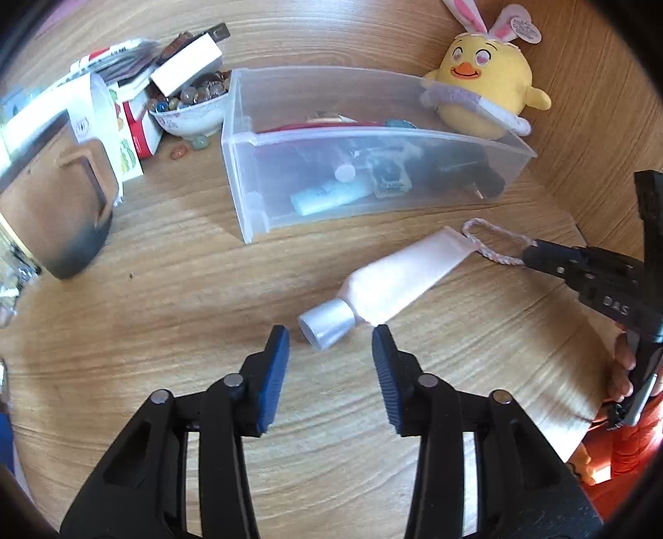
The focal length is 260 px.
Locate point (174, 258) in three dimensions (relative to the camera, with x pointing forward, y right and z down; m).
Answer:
(0.151, -0.108, -0.007)

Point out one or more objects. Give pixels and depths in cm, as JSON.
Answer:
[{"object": "cream tube", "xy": [398, 278], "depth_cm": 14.2}]

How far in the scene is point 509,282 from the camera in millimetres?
169

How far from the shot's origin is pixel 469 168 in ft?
0.540

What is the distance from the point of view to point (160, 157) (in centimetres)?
21.4

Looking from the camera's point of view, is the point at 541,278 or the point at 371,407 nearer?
the point at 371,407

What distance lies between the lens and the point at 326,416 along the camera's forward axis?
112 millimetres

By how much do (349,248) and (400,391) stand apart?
0.365 ft

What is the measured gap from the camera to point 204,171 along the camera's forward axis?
0.664ft

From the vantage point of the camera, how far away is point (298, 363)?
0.126 meters

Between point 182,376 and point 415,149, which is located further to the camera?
point 415,149

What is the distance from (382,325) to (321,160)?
9.0 centimetres

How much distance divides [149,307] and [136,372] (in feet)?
0.140

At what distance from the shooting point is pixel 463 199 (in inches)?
7.96

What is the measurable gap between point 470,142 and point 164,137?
1.080 feet

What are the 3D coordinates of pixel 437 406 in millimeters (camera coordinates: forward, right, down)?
(62, 31, 41)

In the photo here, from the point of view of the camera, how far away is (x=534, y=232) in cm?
21.0

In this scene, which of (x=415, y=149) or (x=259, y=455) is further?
(x=415, y=149)
